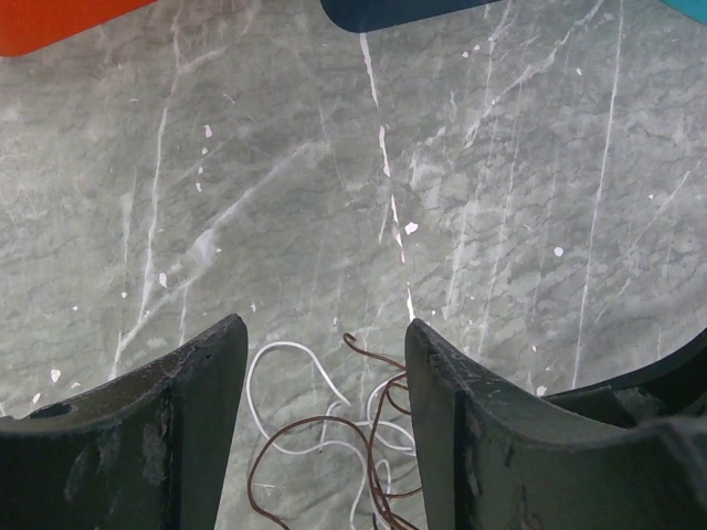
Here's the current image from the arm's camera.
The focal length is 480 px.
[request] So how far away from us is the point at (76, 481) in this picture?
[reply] Roughly 2.1 inches from the viewpoint.
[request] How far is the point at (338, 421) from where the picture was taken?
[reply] It's roughly 10.7 inches from the lens.
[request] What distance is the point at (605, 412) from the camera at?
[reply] Somewhere near 9.5 inches.
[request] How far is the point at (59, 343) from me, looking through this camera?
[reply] Approximately 8.9 inches.
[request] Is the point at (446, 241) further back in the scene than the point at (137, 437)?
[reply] Yes.
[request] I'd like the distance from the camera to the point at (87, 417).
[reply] Somewhere near 2.7 inches.
